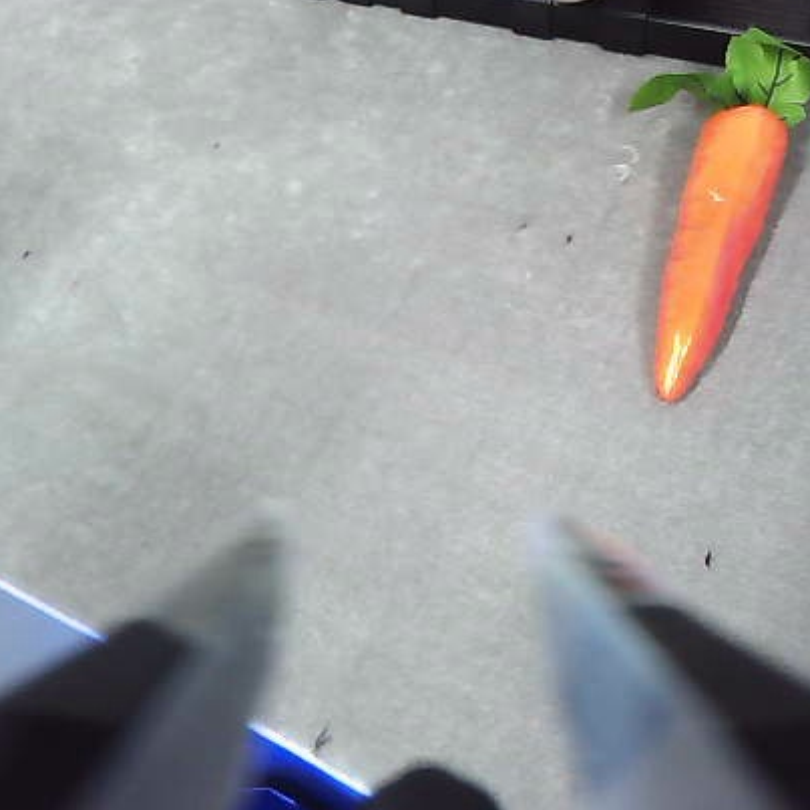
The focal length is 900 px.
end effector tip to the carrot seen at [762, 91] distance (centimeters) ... 36.2
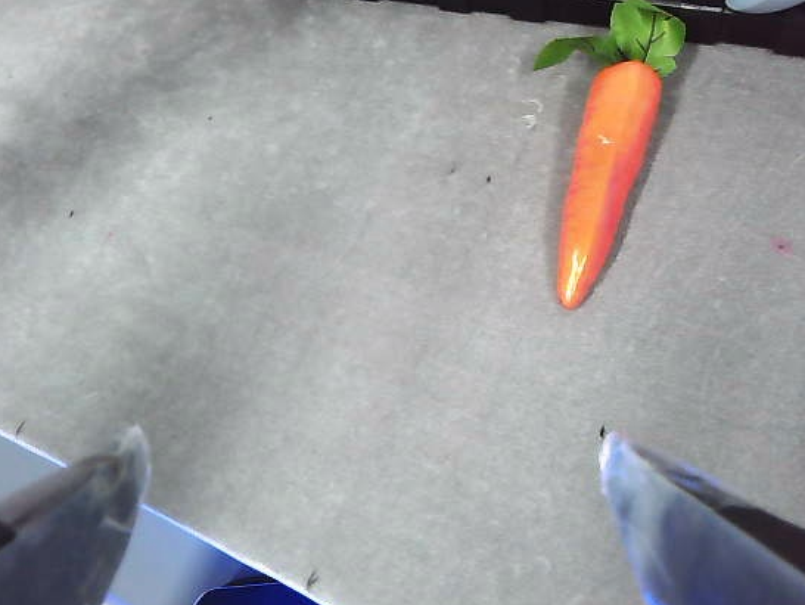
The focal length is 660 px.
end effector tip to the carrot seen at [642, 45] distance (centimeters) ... 33.9
